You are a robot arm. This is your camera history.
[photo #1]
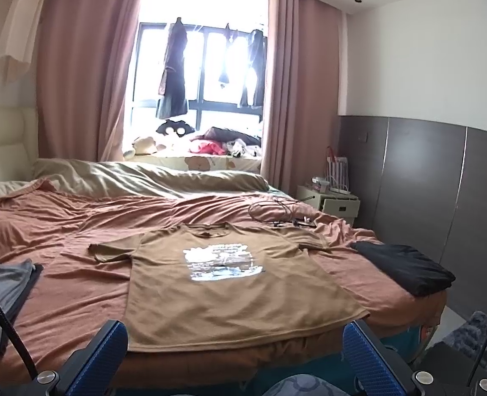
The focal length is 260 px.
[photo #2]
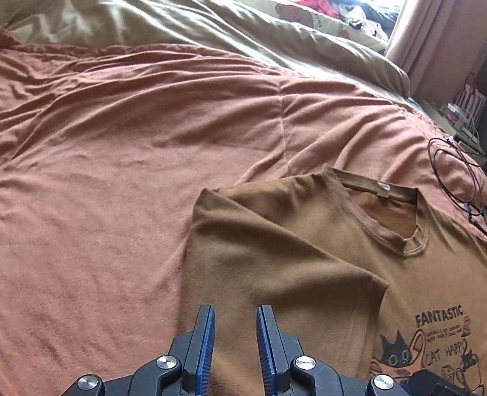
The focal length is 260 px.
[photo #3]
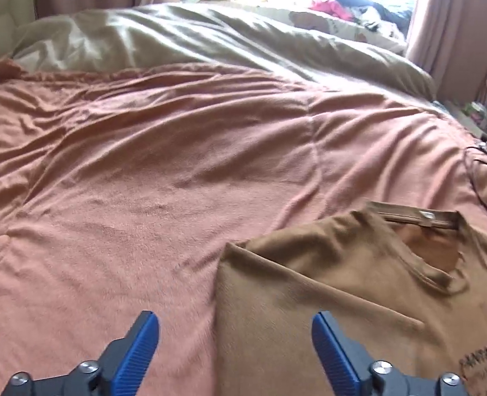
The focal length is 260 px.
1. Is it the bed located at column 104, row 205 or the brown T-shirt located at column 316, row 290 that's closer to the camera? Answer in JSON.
{"answer": "brown T-shirt"}
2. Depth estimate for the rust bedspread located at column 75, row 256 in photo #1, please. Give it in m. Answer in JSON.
{"answer_m": 0.65}
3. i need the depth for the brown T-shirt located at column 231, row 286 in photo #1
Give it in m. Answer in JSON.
{"answer_m": 0.58}
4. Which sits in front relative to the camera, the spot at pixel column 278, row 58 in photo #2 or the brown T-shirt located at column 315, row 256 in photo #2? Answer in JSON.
{"answer": "brown T-shirt located at column 315, row 256 in photo #2"}
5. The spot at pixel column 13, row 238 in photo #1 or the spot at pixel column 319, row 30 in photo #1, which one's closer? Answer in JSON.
{"answer": "spot at pixel column 13, row 238 in photo #1"}
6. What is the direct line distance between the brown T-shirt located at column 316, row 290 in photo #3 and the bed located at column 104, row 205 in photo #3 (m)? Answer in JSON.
{"answer_m": 0.23}
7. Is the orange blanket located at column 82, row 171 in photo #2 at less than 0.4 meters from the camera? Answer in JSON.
{"answer": true}
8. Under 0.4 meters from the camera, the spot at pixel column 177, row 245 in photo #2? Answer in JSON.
{"answer": true}
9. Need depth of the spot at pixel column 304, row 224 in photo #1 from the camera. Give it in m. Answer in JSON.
{"answer_m": 1.14}
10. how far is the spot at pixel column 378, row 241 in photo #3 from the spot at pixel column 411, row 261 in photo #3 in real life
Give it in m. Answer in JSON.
{"answer_m": 0.05}
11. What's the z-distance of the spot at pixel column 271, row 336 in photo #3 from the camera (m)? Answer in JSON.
{"answer_m": 0.17}
